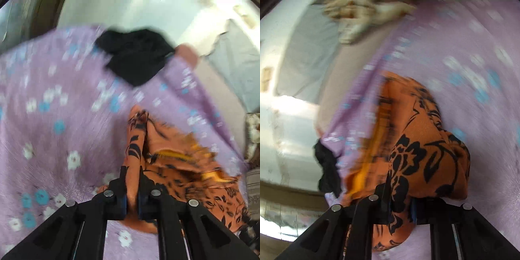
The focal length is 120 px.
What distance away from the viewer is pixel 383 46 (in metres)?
0.37

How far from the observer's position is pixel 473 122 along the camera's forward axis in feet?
0.41

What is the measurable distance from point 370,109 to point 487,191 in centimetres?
38.5

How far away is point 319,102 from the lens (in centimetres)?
59.6

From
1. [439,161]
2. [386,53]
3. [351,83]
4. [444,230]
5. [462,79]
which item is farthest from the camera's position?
[351,83]

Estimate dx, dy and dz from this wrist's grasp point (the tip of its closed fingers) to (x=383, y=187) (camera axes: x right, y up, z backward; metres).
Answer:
(-0.016, 0.003, 0.036)

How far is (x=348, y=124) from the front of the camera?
0.52 meters

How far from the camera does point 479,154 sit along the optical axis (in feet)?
0.35

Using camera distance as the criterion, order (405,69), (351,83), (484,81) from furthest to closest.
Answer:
(351,83) → (405,69) → (484,81)

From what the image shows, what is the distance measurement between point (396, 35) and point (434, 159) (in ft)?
1.49

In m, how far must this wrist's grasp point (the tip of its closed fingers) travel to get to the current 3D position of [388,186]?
0.04

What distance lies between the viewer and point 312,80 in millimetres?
519

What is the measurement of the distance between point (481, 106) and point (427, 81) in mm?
123

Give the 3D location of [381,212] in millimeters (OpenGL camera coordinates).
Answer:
(-7, -54, -68)

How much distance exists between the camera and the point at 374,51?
38.6cm

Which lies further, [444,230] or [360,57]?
[360,57]

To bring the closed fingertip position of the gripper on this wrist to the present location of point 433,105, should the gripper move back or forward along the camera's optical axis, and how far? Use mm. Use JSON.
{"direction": "forward", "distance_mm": 44}

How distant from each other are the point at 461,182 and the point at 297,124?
1.01m

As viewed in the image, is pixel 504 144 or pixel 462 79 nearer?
pixel 504 144

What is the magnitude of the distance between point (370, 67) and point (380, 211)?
1.442 ft

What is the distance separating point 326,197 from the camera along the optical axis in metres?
0.82

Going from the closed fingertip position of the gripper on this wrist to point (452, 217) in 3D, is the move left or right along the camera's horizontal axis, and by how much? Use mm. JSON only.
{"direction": "right", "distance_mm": 27}

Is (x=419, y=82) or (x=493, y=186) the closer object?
(x=493, y=186)

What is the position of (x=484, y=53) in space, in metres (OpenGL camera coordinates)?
(0.134, 0.119, -0.113)

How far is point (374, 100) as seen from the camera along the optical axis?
1.310 ft

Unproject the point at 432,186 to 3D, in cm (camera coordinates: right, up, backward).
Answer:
(2.8, -3.7, -7.1)

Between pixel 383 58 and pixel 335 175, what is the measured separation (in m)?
0.57
